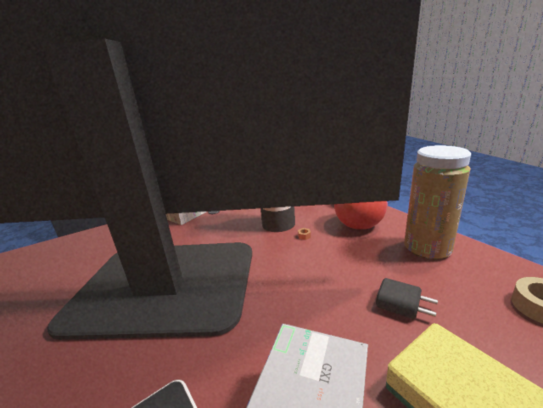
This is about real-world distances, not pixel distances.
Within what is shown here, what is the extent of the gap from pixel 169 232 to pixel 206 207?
0.182ft

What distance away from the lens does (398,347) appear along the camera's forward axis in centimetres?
26.4

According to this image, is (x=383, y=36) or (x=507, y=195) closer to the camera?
(x=383, y=36)

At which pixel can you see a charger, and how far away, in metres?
(402, 298), 0.292 metres

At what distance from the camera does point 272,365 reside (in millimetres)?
199

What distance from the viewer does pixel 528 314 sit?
28.2cm

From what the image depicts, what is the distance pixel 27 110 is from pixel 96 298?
0.727ft

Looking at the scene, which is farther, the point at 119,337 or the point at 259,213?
the point at 259,213

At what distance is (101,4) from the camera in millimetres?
245

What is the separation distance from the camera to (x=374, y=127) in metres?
0.277

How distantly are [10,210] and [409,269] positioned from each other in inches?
19.46

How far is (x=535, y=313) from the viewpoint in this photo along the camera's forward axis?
0.906 feet

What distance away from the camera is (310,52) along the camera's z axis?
9.96 inches

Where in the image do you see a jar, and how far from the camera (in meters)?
(436, 201), 0.341 meters

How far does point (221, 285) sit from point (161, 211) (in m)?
0.117

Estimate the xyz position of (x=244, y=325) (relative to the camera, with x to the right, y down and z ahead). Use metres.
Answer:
(-0.029, 0.130, 0.303)

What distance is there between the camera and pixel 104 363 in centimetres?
27.5

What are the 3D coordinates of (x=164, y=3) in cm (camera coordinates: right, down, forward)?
(-9.2, -17.2, 24.3)

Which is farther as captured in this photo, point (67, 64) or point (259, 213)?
point (259, 213)

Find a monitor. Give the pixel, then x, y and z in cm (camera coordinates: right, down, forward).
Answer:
(193, 135), at (-7.9, -7.0, 28.8)
